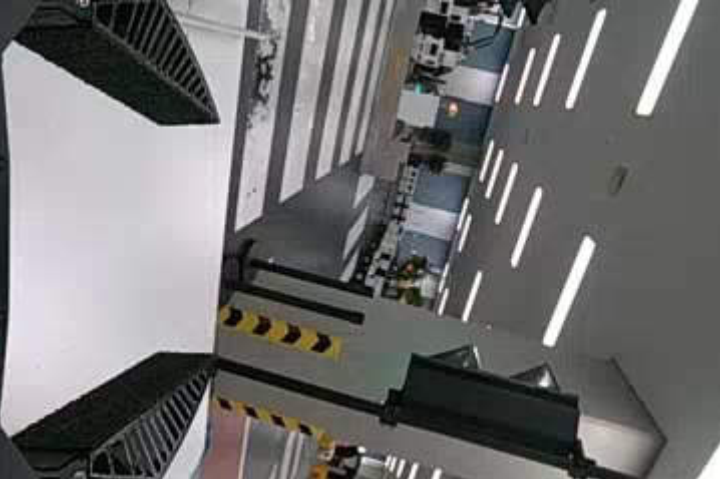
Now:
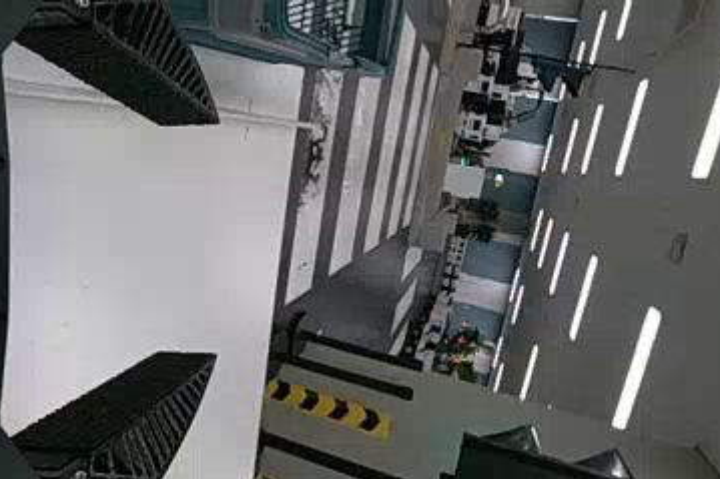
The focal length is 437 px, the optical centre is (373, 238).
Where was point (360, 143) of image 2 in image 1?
[312, 61]
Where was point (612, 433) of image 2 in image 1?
[543, 350]
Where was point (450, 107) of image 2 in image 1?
[407, 27]
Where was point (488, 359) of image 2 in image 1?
[434, 285]
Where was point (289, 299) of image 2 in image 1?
[239, 226]
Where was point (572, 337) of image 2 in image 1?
[513, 264]
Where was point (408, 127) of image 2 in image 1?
[363, 47]
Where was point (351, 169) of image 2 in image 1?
[303, 90]
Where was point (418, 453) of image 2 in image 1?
[367, 372]
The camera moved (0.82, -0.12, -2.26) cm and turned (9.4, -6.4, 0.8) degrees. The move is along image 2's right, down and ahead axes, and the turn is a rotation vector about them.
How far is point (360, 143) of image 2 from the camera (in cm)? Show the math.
Same point in image 1: (312, 61)
Lens distortion: small
Corrected for the turn = (312, 61) rotated by (-9.4, 6.4, -0.8) degrees = (361, 142)
Shift in x = 361 - 360 = 1 px, too small to triangulate
Depth ~ 344.1 cm
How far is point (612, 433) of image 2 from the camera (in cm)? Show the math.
Same point in image 1: (543, 350)
Lens distortion: small
Corrected for the turn = (543, 350) rotated by (-9.4, 6.4, -0.8) degrees = (617, 436)
Shift in x = 617 - 612 = 5 px, too small to triangulate
Depth ~ 279.1 cm
